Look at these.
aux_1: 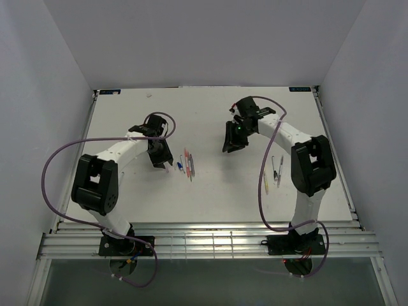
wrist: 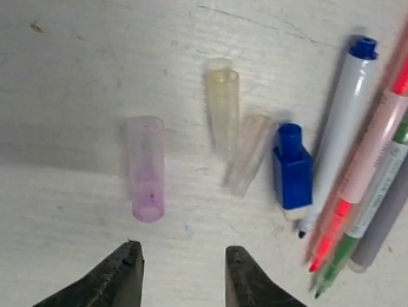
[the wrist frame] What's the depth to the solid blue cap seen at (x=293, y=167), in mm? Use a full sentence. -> The depth of the solid blue cap seen at (x=293, y=167) is 171 millimetres.
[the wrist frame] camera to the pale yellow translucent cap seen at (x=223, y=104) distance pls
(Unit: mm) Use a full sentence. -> From the lens, the pale yellow translucent cap seen at (x=223, y=104) is about 164 millimetres away.
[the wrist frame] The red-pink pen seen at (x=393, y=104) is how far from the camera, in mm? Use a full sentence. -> The red-pink pen seen at (x=393, y=104) lies at roughly 170 millimetres from the camera.
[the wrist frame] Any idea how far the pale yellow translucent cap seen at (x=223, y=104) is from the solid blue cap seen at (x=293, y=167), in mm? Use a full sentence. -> The distance of the pale yellow translucent cap seen at (x=223, y=104) from the solid blue cap seen at (x=293, y=167) is about 35 millimetres.
